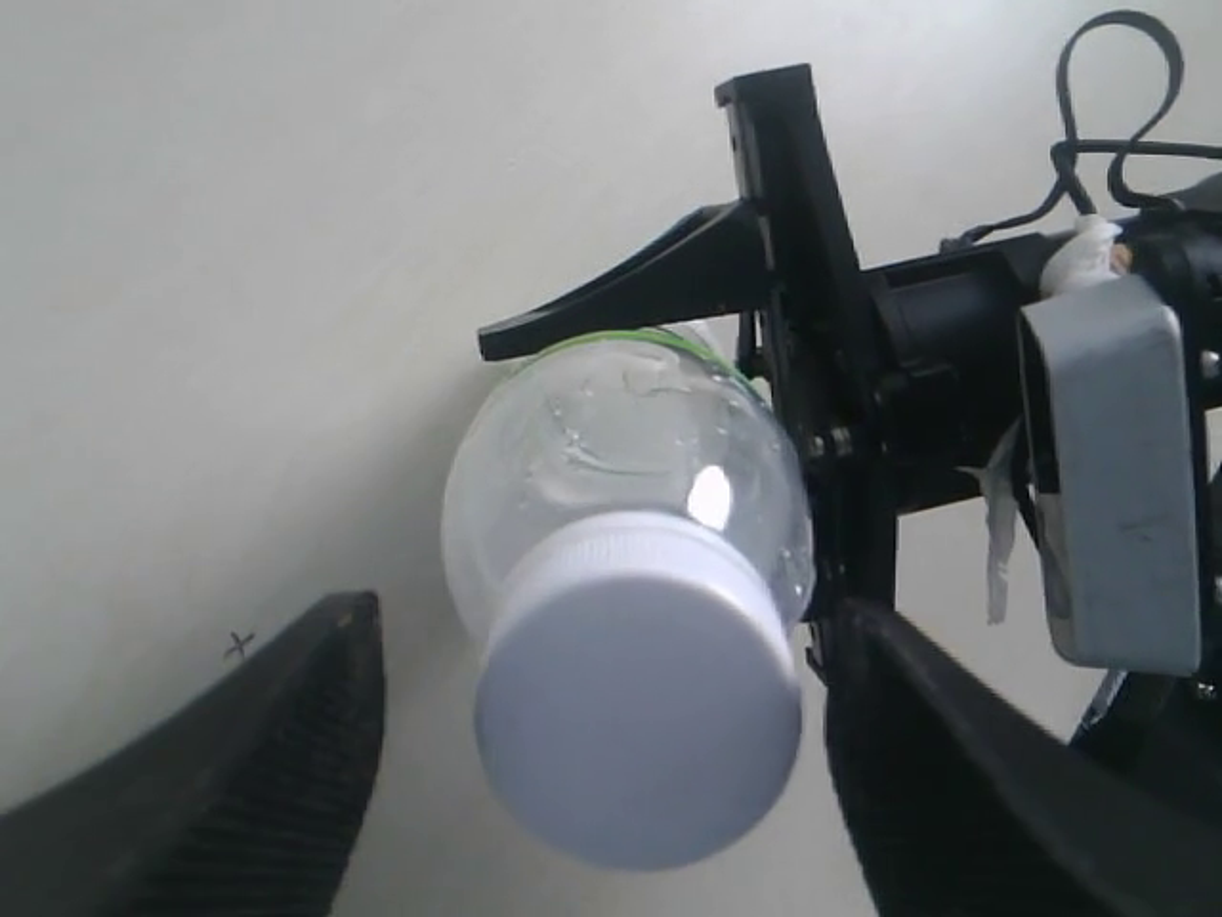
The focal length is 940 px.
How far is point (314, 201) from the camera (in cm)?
30.7
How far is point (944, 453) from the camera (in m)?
0.221
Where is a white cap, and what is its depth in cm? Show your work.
Position in the image: (638, 705)
Edges: (478, 690), (799, 690)
Apparent size = 799 - 478 = 321 px
True size ≈ 3.7 cm
Distance from the camera = focal length * true size / apparent size = 940 * 3.7 / 321 = 10.8 cm
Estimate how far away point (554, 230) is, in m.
0.345
